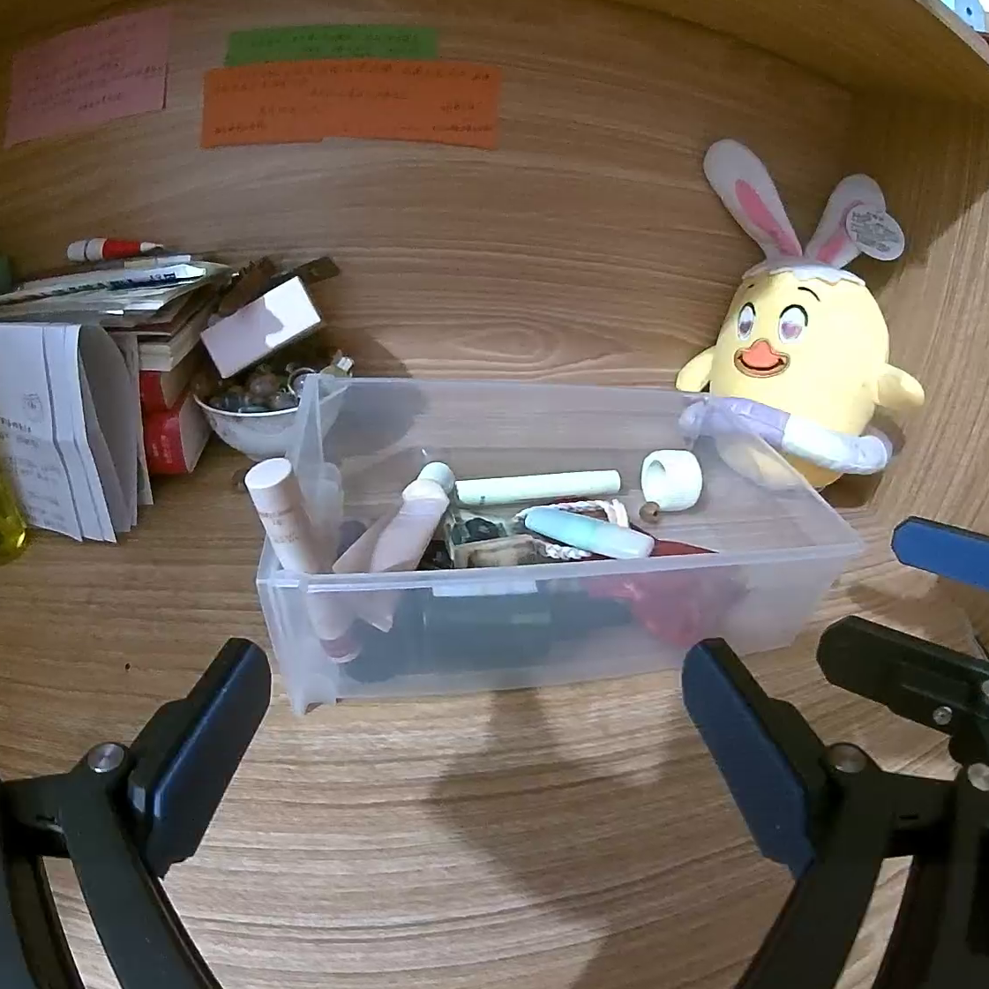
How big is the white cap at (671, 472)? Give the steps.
Actual span ≈ 3.9 cm
Endpoints: (671, 449), (671, 511)
Span in pixels = 511 − 449 = 62 px
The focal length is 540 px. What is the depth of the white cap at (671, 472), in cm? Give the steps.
Depth = focal length × actual span ÷ span in pixels = 540 × 3.9 ÷ 62 = 34.0 cm
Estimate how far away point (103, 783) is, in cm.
5.9
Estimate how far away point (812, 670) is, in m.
0.238
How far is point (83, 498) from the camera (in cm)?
24.6
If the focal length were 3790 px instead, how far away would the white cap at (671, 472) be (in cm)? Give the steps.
Depth = focal length × actual span ÷ span in pixels = 3790 × 3.9 ÷ 62 = 238.4 cm
